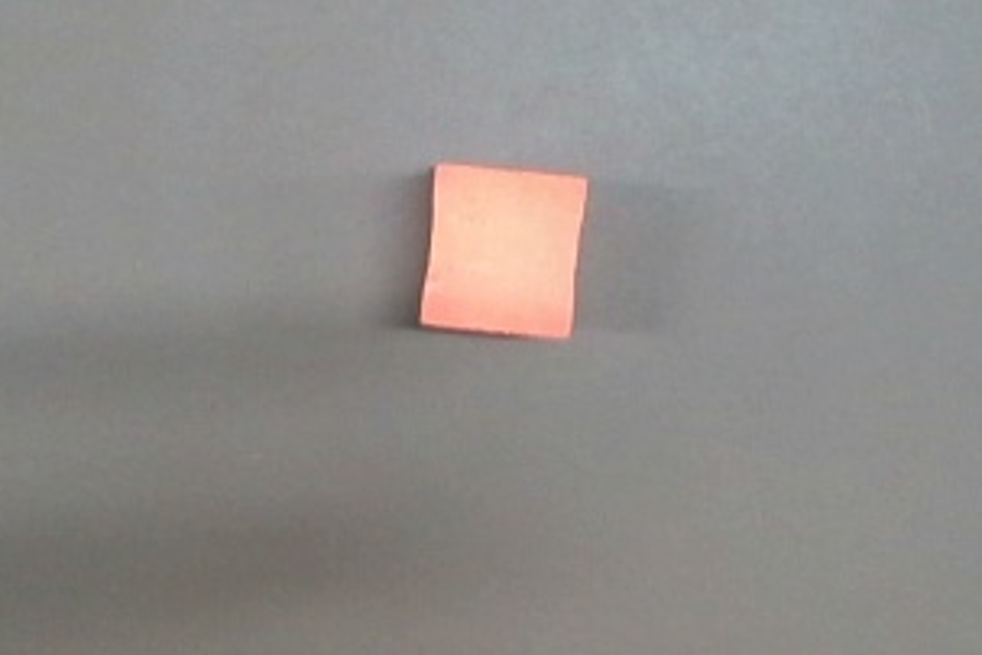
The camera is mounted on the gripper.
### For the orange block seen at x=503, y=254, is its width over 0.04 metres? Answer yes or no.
yes

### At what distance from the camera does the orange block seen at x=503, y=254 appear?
It's roughly 492 millimetres from the lens.

